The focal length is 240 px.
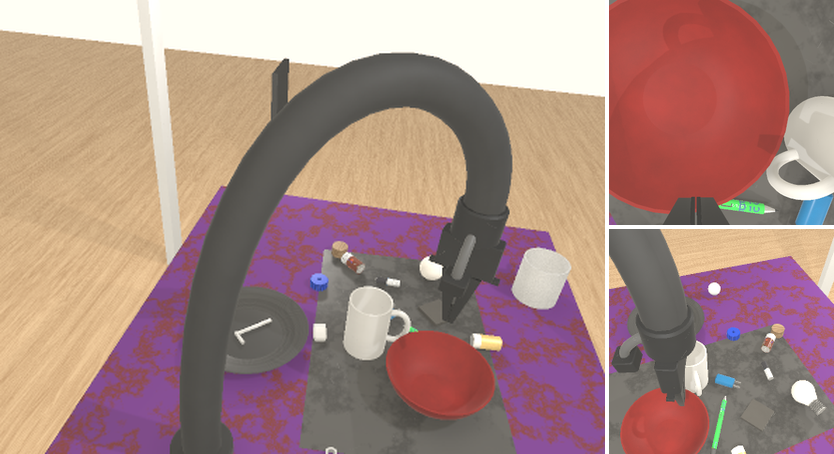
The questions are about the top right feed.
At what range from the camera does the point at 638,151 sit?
22.4 cm

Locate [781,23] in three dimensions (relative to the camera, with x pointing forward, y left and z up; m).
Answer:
(0.238, -0.058, 0.086)

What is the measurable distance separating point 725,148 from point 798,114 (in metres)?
0.076

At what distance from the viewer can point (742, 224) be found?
10.52 inches

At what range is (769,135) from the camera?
0.206m

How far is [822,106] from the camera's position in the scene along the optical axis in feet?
0.710

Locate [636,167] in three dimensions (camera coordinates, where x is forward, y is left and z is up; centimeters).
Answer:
(21.5, 7.6, -5.0)

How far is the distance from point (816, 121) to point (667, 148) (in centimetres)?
13.7

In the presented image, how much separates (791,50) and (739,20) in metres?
0.081

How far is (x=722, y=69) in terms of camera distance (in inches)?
9.05

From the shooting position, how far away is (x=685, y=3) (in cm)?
18.4

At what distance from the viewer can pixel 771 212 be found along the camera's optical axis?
26.1 cm

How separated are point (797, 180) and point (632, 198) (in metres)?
0.168

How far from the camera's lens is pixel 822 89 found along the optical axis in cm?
25.3

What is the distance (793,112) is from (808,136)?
0.050 meters

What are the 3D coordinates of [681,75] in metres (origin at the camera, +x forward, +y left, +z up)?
(0.231, 0.038, 0.036)

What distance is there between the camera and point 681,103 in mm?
235

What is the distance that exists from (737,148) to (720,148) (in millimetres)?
18
